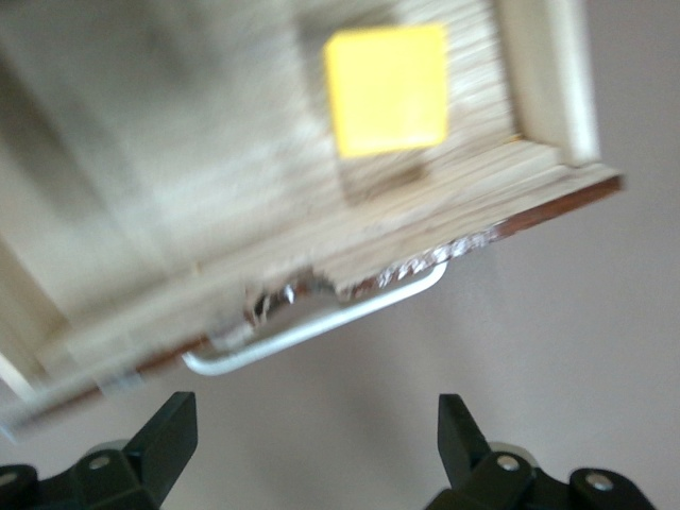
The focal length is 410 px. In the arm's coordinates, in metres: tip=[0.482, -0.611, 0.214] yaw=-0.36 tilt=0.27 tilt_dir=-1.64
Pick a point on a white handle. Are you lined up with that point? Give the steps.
White handle: at (319, 323)
Spot straight below the gripper: (314, 312)
Gap right in the picture ≈ 0.003 m
Gap up in the picture ≈ -0.007 m
Picture right, in the arm's axes = (cos(yaw), sin(yaw)) = (cos(-0.36), sin(-0.36)) = (0.936, -0.352)
Picture up, in the arm's axes = (-sin(yaw), cos(yaw)) = (0.352, 0.936)
Move = gap right × picture right + gap up × picture up = 0.003 × (0.936, -0.352) + (-0.007) × (0.352, 0.936) = (0.000, -0.008) m
Target = tip + move = (0.482, -0.611) + (0.000, -0.008) = (0.482, -0.619) m
Distance to move = √(0.000² + (-0.008)²) = 0.008 m
Lined up (within 0.02 m)? 0.008 < 0.02, so yes
